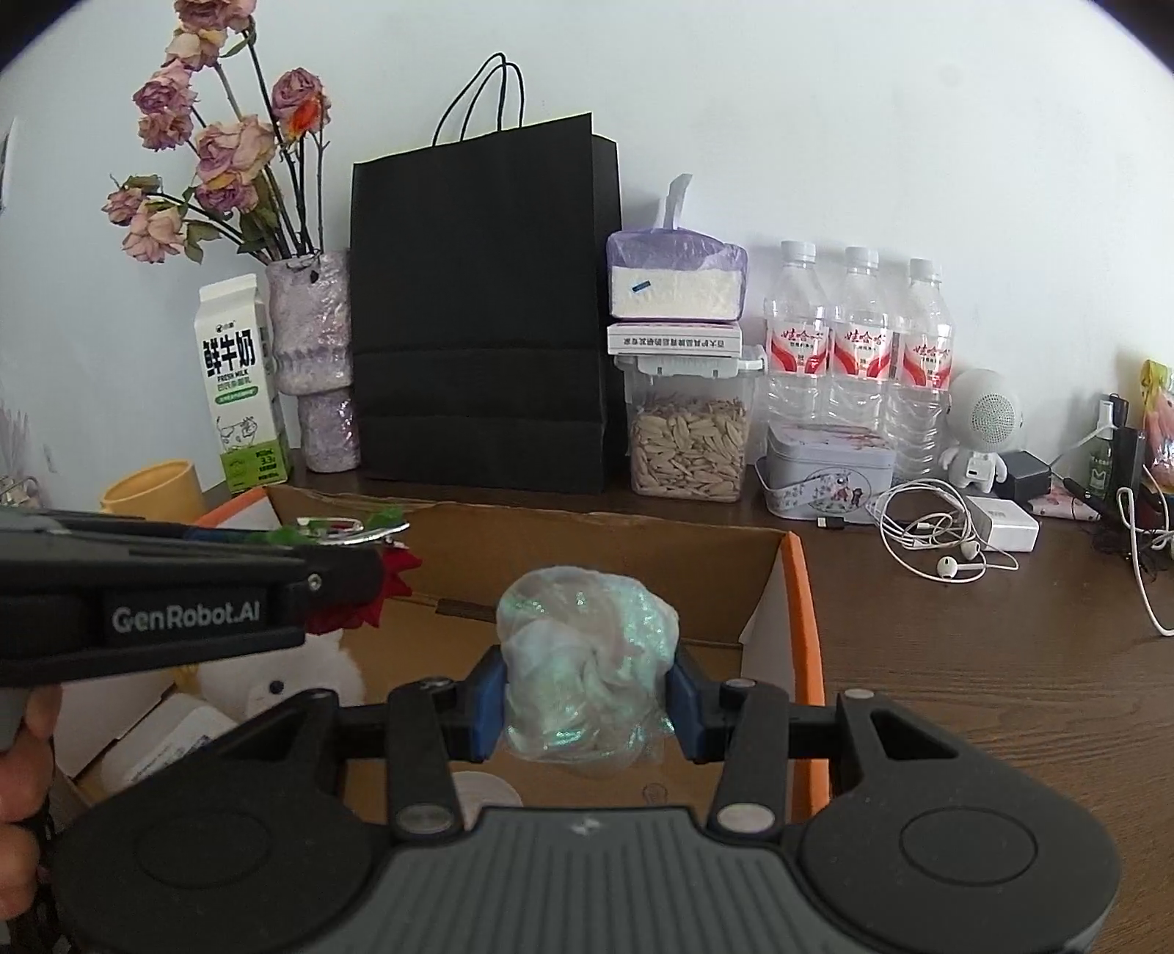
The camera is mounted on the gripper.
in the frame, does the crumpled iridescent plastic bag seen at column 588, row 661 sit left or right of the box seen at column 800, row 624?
Left
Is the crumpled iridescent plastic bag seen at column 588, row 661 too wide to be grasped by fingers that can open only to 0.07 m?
No
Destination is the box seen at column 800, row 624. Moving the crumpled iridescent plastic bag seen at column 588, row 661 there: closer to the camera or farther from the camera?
Farther
